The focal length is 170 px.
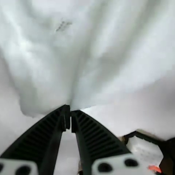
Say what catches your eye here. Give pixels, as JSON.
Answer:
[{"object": "white shirt", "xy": [82, 54]}]

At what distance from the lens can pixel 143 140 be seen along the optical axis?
0.743 ft

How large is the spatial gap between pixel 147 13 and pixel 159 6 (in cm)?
1.0

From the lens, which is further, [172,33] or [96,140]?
[172,33]

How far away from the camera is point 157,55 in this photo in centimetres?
15.7

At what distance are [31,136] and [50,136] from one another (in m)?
0.010

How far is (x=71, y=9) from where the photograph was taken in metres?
0.123

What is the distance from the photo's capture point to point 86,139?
96 mm

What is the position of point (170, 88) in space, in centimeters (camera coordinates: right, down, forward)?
(9.0, 0.1, 18.9)

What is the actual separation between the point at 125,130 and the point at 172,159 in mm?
100

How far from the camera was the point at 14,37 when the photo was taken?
0.128 m

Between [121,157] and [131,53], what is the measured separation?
0.311 ft

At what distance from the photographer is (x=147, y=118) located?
0.695 ft

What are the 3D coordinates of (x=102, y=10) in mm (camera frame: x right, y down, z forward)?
(11, -58, 127)

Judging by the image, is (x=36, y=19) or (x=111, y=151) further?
(x=36, y=19)

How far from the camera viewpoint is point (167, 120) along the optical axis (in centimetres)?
21.9

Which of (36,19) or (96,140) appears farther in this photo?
(36,19)

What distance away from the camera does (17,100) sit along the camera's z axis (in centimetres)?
16.8
